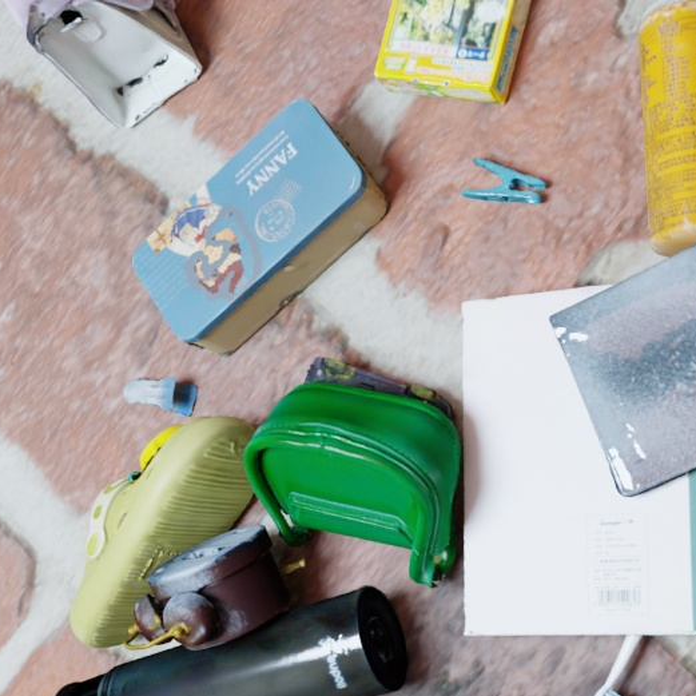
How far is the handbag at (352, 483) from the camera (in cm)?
76.1
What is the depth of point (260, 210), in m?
0.80
